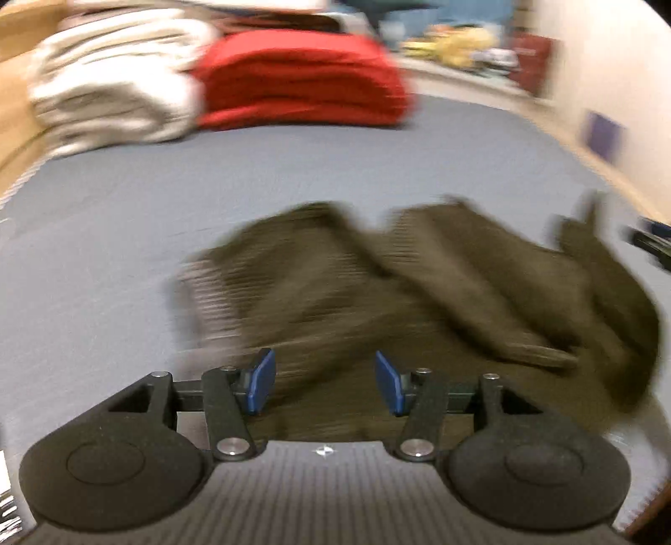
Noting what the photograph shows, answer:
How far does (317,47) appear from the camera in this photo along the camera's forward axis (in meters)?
0.59

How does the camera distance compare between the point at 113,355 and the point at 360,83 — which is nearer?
the point at 113,355

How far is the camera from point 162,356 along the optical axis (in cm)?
27.1

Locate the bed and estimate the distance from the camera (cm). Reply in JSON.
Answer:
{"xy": [126, 235], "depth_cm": 39.7}

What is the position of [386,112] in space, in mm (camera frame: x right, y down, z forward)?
(160, -459, 744)

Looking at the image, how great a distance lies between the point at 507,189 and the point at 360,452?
0.68 metres

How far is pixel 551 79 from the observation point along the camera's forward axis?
1.05m

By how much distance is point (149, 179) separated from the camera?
516 millimetres

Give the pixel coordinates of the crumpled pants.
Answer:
[420, 302]

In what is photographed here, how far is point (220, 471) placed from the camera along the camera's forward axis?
2.09 inches

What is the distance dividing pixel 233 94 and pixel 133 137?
1.002 ft

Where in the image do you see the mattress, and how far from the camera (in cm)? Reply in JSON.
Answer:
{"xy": [105, 252], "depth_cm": 37.0}

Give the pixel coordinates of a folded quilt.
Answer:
[302,80]

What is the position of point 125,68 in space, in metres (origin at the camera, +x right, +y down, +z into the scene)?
(-0.537, -0.568, 0.549)

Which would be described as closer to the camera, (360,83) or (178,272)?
(178,272)

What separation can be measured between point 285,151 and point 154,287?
15.87 inches

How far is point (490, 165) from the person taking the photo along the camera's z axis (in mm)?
640

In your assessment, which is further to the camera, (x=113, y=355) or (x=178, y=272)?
(x=178, y=272)

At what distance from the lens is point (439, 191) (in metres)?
0.52

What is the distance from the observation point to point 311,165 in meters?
0.56

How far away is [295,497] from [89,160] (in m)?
0.91
